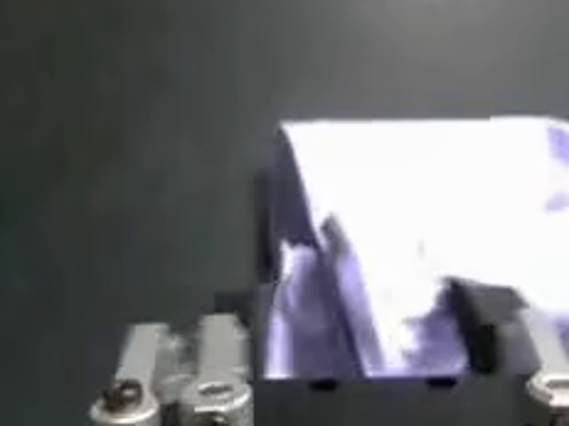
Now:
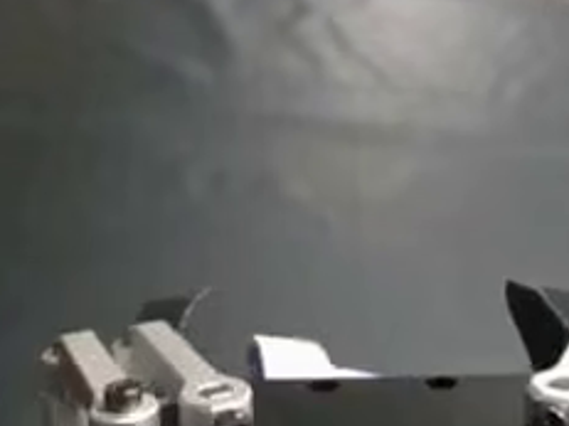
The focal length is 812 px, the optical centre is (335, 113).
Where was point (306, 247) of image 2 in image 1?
[342, 3]
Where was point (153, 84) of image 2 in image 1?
out of view
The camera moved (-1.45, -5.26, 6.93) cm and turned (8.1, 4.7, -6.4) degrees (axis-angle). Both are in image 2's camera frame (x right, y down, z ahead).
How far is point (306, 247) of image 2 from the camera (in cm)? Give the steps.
In image 1: (342, 3)
Lens distortion: small
With the camera's turn undone = (342, 3) rotated by (-8.1, -4.7, 6.4) degrees = (281, 116)
Parallax in y = 116 - 247 = -131 px
Pixels from centre = 116 - 113 = 3 px
Depth = (focal length * move down - pixels from centre * move ahead) / parallax = (812 * (-5.26) - 3 * 6.93) / (-131) = (-4271.12 - 20.79) / (-131) = -4291.91 / (-131) = 32.8 cm
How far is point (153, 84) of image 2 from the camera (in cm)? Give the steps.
In image 1: out of view, so can't triangulate
Depth by eye ≈ 40.0 cm
